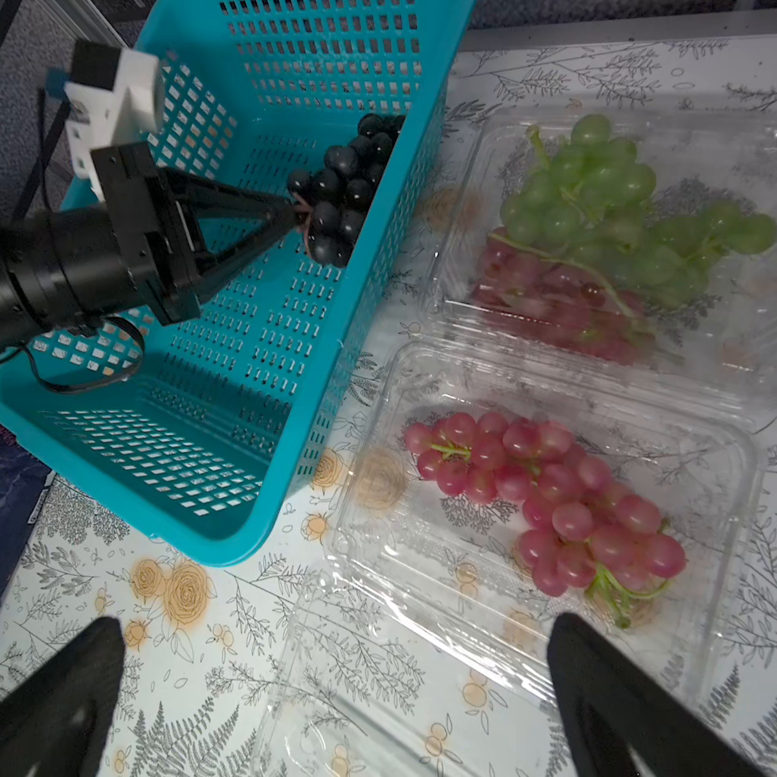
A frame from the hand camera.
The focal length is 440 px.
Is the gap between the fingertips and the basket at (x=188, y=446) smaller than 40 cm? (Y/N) Y
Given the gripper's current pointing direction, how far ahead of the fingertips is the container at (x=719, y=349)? The container at (x=719, y=349) is 167 mm ahead.
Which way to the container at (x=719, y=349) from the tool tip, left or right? Pretty sure it's right.
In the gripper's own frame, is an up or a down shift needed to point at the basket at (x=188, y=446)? You'd move down.
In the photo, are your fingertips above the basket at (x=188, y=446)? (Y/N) N.
